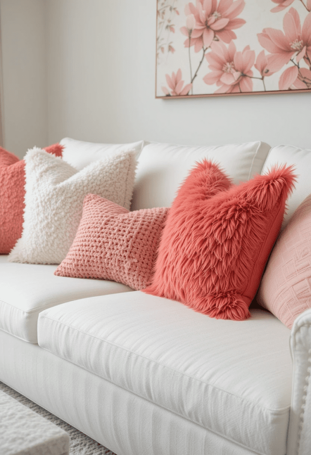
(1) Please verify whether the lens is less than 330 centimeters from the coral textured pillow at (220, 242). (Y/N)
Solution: Y
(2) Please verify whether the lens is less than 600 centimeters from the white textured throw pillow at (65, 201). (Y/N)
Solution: Y
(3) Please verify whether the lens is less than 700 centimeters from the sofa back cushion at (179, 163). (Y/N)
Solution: Y
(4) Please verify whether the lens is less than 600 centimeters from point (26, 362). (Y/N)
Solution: Y
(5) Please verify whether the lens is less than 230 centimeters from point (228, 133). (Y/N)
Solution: N
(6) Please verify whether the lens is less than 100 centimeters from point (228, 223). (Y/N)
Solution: N
